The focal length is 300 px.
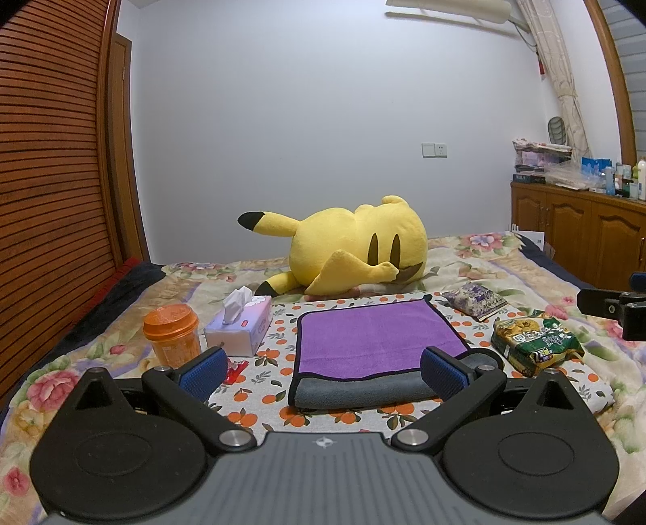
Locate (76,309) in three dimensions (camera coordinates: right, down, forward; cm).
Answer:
(-68.8, 8.2, 61.5)

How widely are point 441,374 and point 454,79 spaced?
6.992ft

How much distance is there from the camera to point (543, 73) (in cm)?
136.6

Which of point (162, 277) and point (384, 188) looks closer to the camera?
point (162, 277)

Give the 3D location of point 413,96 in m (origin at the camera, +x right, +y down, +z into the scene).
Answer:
(0.554, -1.160, 1.590)

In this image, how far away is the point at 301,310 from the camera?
0.69m

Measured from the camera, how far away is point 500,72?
1.49m

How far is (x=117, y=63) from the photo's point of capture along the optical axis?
1.24 meters

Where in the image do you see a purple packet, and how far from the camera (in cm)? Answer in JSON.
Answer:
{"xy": [477, 301], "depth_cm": 58.2}

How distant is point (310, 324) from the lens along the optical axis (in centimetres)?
60.8

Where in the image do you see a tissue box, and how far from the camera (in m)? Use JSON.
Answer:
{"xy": [242, 323], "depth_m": 0.512}

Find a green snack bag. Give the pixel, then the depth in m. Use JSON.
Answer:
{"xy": [535, 339], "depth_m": 0.393}

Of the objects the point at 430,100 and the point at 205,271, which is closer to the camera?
the point at 205,271

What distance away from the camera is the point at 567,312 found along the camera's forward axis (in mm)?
555

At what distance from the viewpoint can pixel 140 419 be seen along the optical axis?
0.06 m

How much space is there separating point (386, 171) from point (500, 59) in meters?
1.31

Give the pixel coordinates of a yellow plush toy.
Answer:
[355, 253]

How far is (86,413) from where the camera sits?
5.4 centimetres

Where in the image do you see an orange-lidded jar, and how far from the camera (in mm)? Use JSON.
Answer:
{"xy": [172, 333], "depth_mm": 350}

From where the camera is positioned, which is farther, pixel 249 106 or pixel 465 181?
pixel 465 181

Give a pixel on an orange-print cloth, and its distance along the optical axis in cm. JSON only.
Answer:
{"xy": [279, 327], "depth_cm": 61.8}

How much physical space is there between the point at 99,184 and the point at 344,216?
0.81m

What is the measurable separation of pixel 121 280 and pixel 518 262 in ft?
4.33
